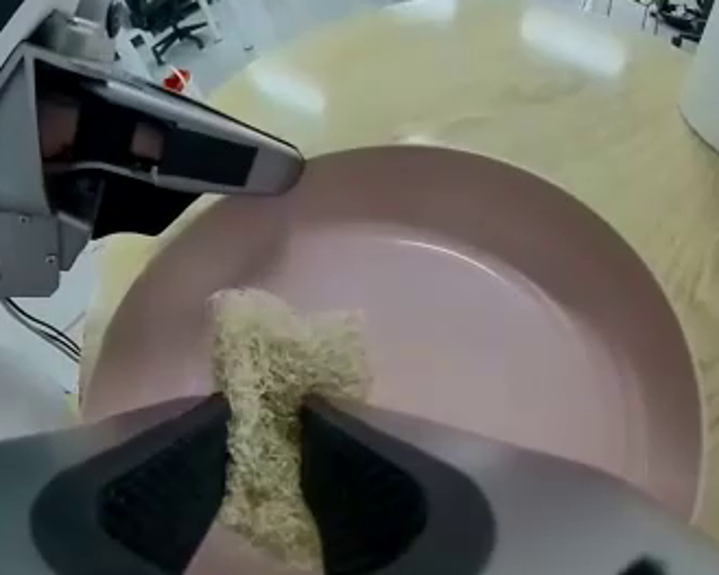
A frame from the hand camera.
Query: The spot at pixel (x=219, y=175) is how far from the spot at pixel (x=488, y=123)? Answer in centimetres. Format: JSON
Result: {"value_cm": 18.3}
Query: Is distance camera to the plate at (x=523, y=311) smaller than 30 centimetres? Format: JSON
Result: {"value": true}
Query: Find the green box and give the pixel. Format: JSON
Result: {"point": null}
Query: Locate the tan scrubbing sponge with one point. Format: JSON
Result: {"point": [272, 409]}
